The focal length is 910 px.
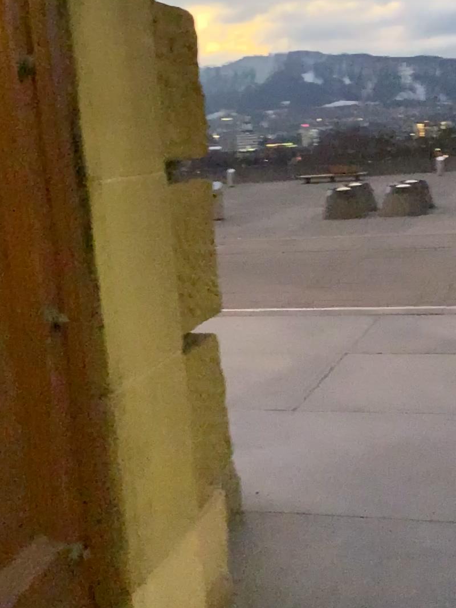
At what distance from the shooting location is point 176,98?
2.61 metres

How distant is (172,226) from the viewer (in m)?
2.58

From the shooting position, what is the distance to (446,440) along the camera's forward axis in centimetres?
439

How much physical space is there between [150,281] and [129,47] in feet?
1.99

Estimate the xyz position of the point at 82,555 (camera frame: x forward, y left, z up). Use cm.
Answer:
(203, 32, -55)

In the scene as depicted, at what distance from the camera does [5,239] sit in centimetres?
176

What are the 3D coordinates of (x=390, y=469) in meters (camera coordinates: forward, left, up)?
(4.09, -0.74, -0.76)

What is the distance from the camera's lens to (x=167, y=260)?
2.55 m

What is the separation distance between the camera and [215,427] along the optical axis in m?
2.97

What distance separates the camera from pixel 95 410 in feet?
6.87

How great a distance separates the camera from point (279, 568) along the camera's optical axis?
129 inches

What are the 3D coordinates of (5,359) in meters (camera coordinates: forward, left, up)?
(1.75, 0.42, -0.10)

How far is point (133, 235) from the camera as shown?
7.65 feet
